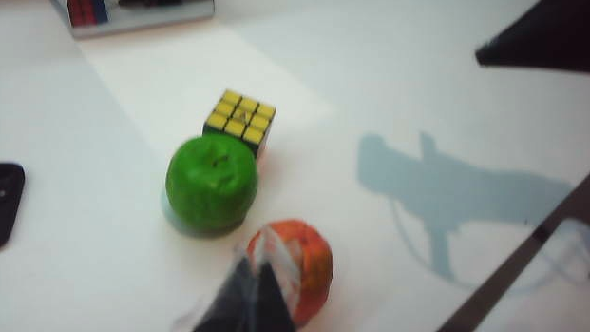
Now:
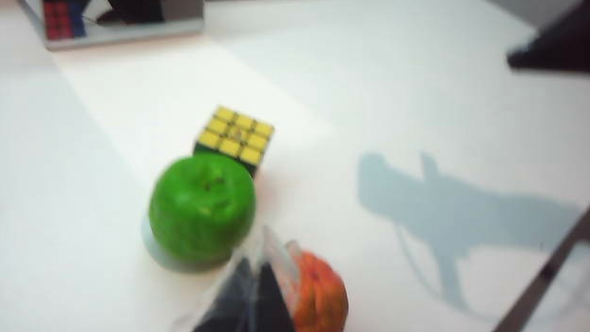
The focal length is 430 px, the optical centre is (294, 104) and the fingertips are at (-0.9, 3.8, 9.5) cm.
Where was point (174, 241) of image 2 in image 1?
[187, 210]
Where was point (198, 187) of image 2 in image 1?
[206, 164]
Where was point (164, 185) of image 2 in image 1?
[178, 161]
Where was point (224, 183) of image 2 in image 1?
[229, 160]
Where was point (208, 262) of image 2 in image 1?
[216, 228]
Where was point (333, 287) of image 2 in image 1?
[319, 251]
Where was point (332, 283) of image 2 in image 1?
[319, 247]
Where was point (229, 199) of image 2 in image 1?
[233, 174]
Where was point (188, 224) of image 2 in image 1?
[199, 195]
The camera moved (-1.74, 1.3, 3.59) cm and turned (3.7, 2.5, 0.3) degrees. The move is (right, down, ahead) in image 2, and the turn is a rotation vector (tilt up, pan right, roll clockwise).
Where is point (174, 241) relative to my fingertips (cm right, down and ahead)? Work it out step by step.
Same point in image 1: (187, 210)
Lens distortion: small
Corrected for the turn = (187, 210) rotated by (-3.7, -2.5, -0.3) degrees = (165, 242)
Shift in x = 165 − 174 = -9 px, too small to triangulate
Depth ≈ 30.2 cm
Right of the camera = (x − centre x) × depth / focal length = (174 − 294) × 30.2 / 430 = -8.4 cm
Down from the camera = (y − centre y) × depth / focal length = (241 − 104) × 30.2 / 430 = 9.6 cm
Offset = (right, down, depth) − fingertips = (-8.4, 9.6, 30.2) − (-0.9, 3.8, 9.5) = (-7.5, 5.8, 20.7) cm
Between the fingers? no
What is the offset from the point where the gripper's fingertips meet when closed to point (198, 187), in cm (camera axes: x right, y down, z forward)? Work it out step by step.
Same point in image 1: (206, 164)
Lens distortion: small
Corrected for the turn = (206, 164) rotated by (-3.7, -2.5, -0.3) degrees = (186, 194)
Shift in x = 186 − 198 = -12 px
Pixels from centre = 186 − 294 = -108 px
Depth = (focal length × move right − pixels from centre × move ahead) / shift = (430 × (-1.74) − (-108) × 3.59) / (-12) = (-748.2 − (-387.72)) / (-12) = -360.48 / (-12) = 30.0 cm
Right of the camera = (x − centre x) × depth / focal length = (198 − 294) × 30.0 / 430 = -6.7 cm
Down from the camera = (y − centre y) × depth / focal length = (187 − 104) × 30.0 / 430 = 5.8 cm
Offset = (right, down, depth) − fingertips = (-6.7, 5.8, 30.0) − (-0.9, 3.8, 9.5) = (-5.8, 2.0, 20.5) cm
Between the fingers? no
